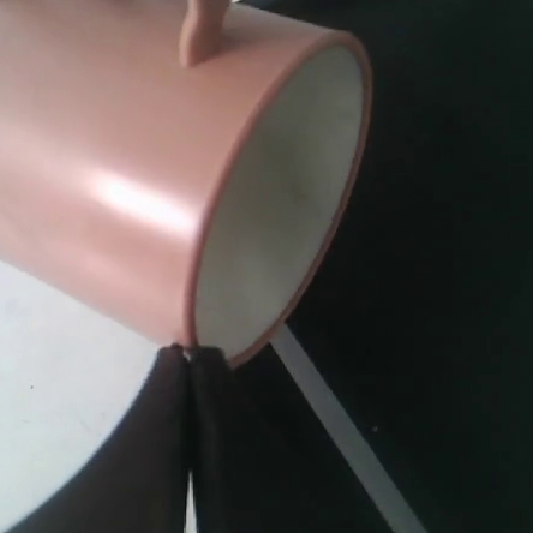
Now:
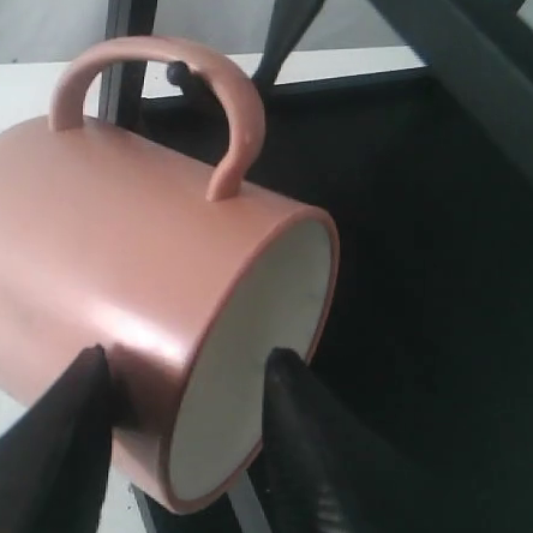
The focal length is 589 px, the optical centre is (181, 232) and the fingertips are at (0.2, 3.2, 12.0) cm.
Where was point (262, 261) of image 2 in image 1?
[271, 112]
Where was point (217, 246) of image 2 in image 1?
[210, 112]
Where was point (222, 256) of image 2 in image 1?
[216, 128]
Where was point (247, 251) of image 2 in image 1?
[249, 110]
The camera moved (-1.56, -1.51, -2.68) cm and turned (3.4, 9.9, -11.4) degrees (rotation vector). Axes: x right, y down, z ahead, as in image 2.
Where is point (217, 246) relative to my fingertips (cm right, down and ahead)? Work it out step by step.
Match in image 1: (210, 112)
Lens distortion: small
With the camera's turn undone = (210, 112) rotated by (-3.4, -9.9, 11.4) degrees = (128, 145)
Parallax in y = 145 − 246 = -101 px
Pixels from centre = 145 − 232 = -87 px
Depth = (focal length × move down − pixels from centre × move ahead) ÷ parallax = (589 × (-1.51) − (-87) × (-2.68)) ÷ (-101) = (-889.39 − 233.16) ÷ (-101) = -1122.55 ÷ (-101) = 11.1 cm
Right of the camera = (x − centre x) × depth ÷ focal length = (217 − 181) × 11.1 ÷ 589 = 0.7 cm
Down from the camera = (y − centre y) × depth ÷ focal length = (246 − 232) × 11.1 ÷ 589 = 0.3 cm
From the fingertips = (right, down, depth) − fingertips = (0.7, 0.3, 11.1) − (0.2, 3.2, 12.0) = (0.5, -2.9, -0.9) cm
Between the fingers? no
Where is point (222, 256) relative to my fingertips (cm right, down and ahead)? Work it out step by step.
Match in image 1: (216, 128)
Lens distortion: small
With the camera's turn undone = (216, 128) rotated by (-3.4, -9.9, 11.4) degrees = (131, 162)
Parallax in y = 162 − 256 = -94 px
Pixels from centre = 162 − 232 = -70 px
Depth = (focal length × move down − pixels from centre × move ahead) ÷ parallax = (589 × (-1.51) − (-70) × (-2.68)) ÷ (-94) = (-889.39 − 187.6) ÷ (-94) = -1076.99 ÷ (-94) = 11.5 cm
Right of the camera = (x − centre x) × depth ÷ focal length = (222 − 181) × 11.5 ÷ 589 = 0.8 cm
Down from the camera = (y − centre y) × depth ÷ focal length = (256 − 232) × 11.5 ÷ 589 = 0.5 cm
From the fingertips = (right, down, depth) − fingertips = (0.8, 0.5, 11.5) − (0.2, 3.2, 12.0) = (0.6, -2.7, -0.5) cm
Between the fingers? no
